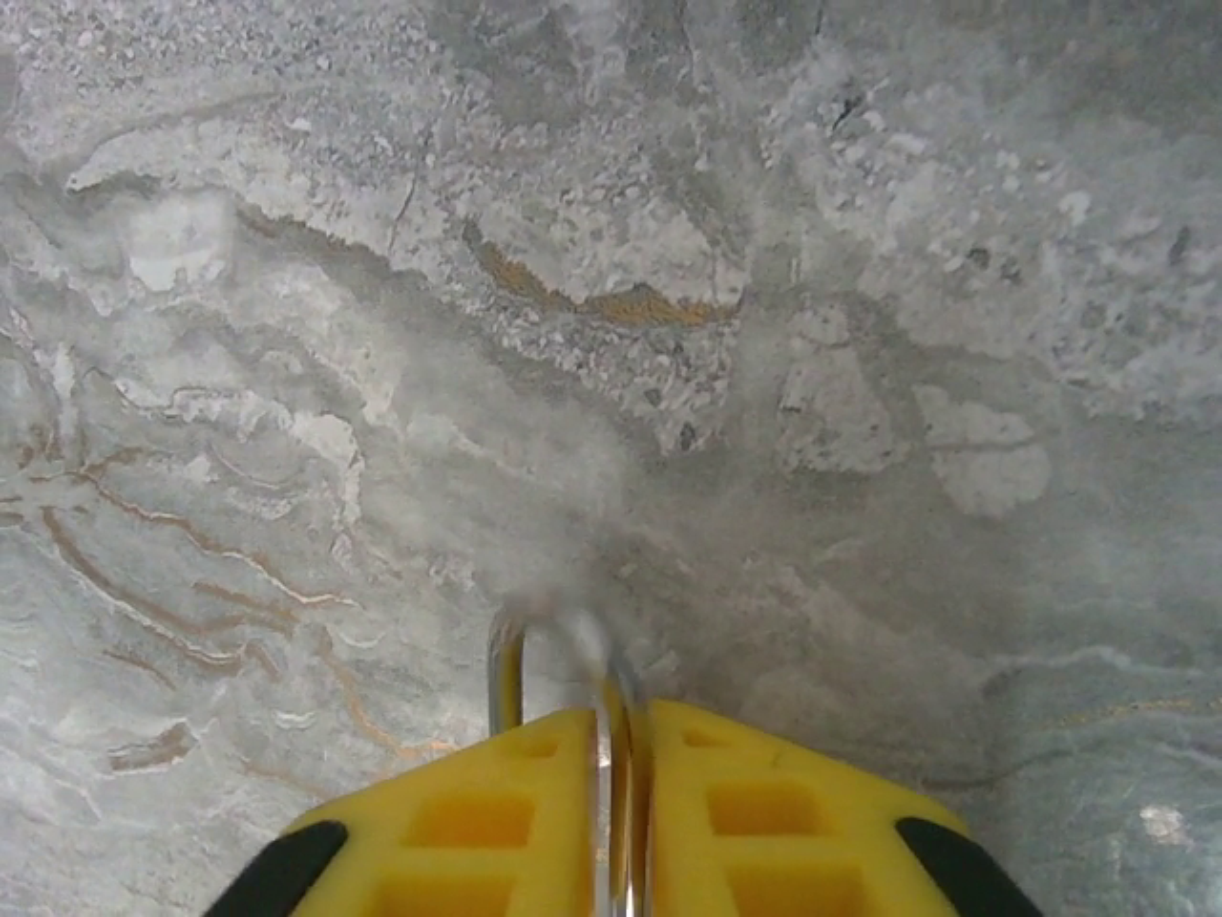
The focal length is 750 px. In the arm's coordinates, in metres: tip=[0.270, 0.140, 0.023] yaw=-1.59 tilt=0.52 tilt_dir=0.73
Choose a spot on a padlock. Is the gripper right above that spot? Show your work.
Padlock: pixel (506, 661)
Going straight down, the gripper lands at: (644, 715)
Offset right in the picture ≈ -0.021 m
Offset up in the picture ≈ 0.006 m
Picture right, in the arm's axes = (cos(yaw), sin(yaw)) = (cos(-1.59), sin(-1.59)) = (-0.019, -1.000)
Picture up, in the arm's axes = (-sin(yaw), cos(yaw)) = (1.000, -0.019)
Move = offset right × picture right + offset up × picture up = -0.021 × (-0.019, -1.000) + 0.006 × (1.000, -0.019) = (0.006, 0.021) m
Goal = tip + move = (0.270, 0.140) + (0.006, 0.021) = (0.276, 0.161) m
Length of the move = √(0.006² + 0.021²) = 0.022 m
Lined up (within 0.02 m)? 0.022 ≥ 0.02, so no
